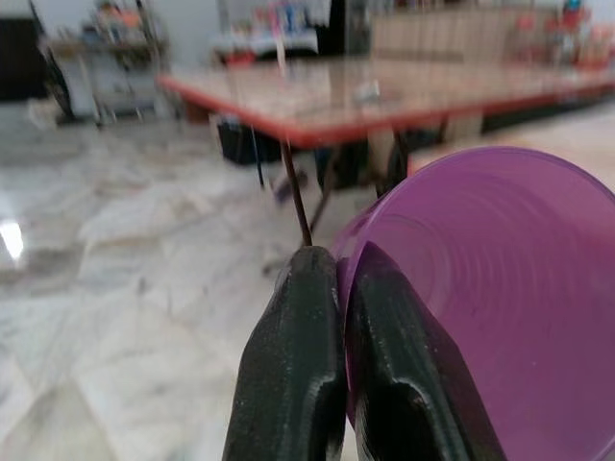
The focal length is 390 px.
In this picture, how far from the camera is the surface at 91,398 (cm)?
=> ~100.3 centimetres
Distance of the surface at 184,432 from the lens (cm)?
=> ~91.8 centimetres
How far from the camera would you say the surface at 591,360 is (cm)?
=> ~10.9 centimetres
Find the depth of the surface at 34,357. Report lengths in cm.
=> ~112.4 centimetres
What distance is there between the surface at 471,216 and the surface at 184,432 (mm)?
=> ~997 millimetres
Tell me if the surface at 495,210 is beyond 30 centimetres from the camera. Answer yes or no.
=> No
